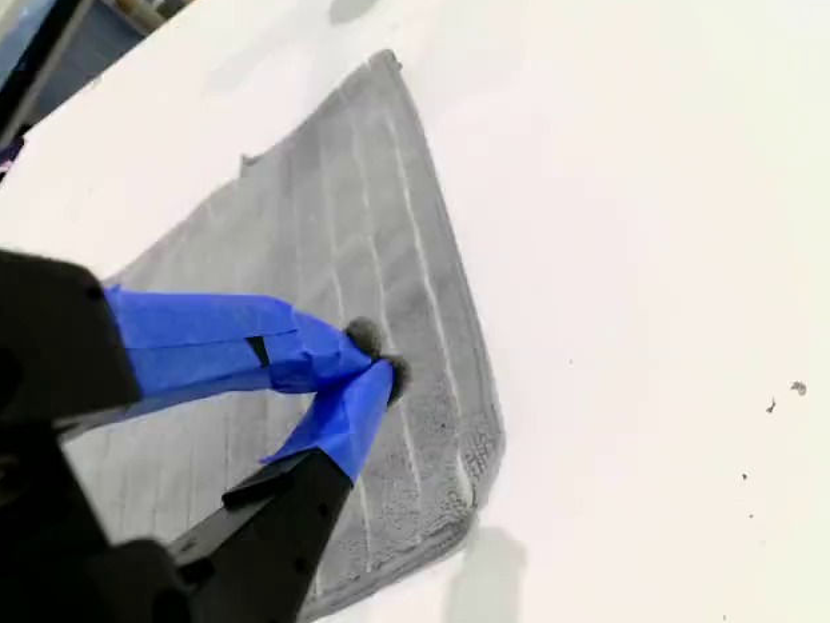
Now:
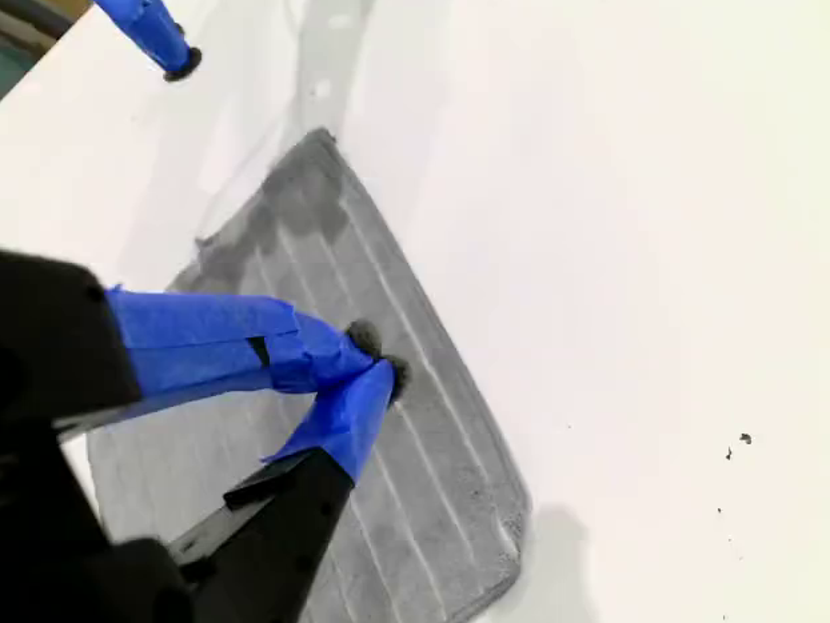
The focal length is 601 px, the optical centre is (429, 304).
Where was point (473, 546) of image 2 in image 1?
[423, 486]
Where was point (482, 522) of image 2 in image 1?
[441, 459]
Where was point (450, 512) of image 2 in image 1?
[408, 445]
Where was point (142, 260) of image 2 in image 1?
[190, 179]
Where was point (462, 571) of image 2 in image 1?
[403, 514]
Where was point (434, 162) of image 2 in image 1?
[490, 84]
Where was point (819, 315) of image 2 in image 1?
out of view
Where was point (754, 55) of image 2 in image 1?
out of view
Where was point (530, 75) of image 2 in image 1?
out of view
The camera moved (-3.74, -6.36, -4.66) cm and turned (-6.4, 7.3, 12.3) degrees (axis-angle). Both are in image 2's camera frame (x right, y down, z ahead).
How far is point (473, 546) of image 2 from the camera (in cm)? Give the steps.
In image 1: (423, 486)
Lens distortion: small
Without the rotation = (423, 486) rotated by (6.4, -7.3, -12.3) degrees = (379, 421)
Shift in y = 421 - 546 = -125 px
Pixels from centre = 421 - 304 = 117 px
Depth = (focal length * move down - pixels from centre * move ahead) / shift = (601 * (-6.36) - 117 * (-4.66)) / (-125) = (-3822.36 - (-545.22)) / (-125) = -3277.14 / (-125) = 26.2 cm
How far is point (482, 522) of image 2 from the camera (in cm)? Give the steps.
In image 1: (441, 459)
Lens distortion: small
Without the rotation = (441, 459) rotated by (6.4, -7.3, -12.3) degrees = (390, 392)
Shift in y = 392 - 522 = -130 px
Pixels from centre = 392 - 304 = 88 px
Depth = (focal length * move down - pixels from centre * move ahead) / shift = (601 * (-6.36) - 88 * (-4.66)) / (-130) = (-3822.36 - (-410.08)) / (-130) = -3412.28 / (-130) = 26.2 cm
